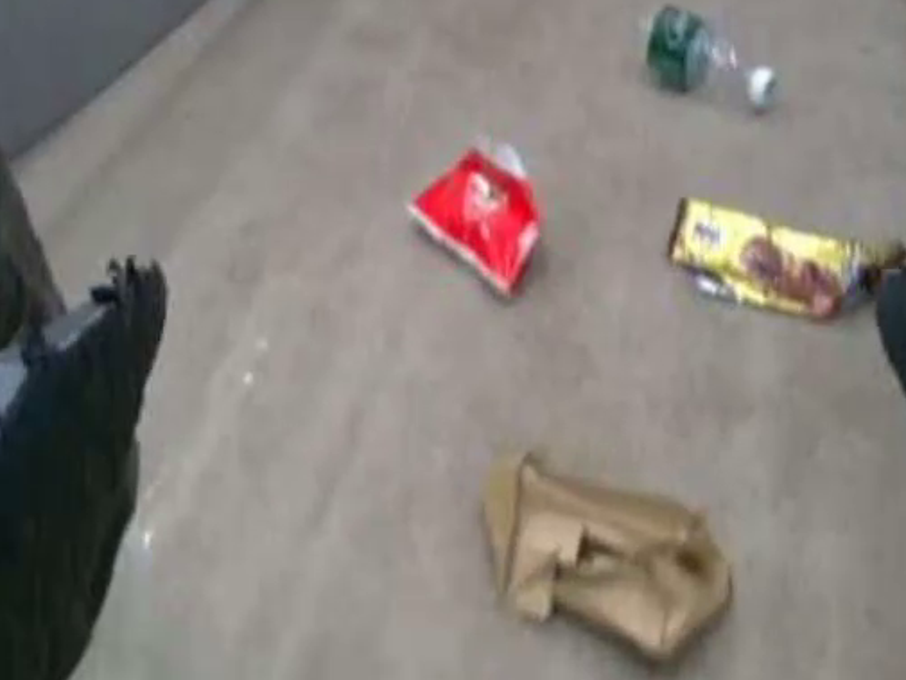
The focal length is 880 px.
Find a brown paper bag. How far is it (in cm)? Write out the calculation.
Location: (625, 560)
Endpoints: (486, 522), (727, 601)
Size in pixels = √((727 − 486)² + (601 − 522)²) = 254 px
Physical size ≈ 17.1 cm
Depth = focal length × physical size ÷ size in pixels = 880 × 17.1 ÷ 254 = 59.2 cm
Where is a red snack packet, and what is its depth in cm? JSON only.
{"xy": [474, 210], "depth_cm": 87.7}
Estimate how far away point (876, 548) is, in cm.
60.2
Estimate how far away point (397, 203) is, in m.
0.976
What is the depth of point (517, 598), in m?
0.612
